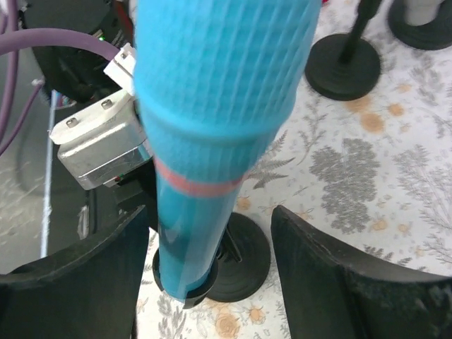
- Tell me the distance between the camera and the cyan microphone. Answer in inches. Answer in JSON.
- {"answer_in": 2.4}
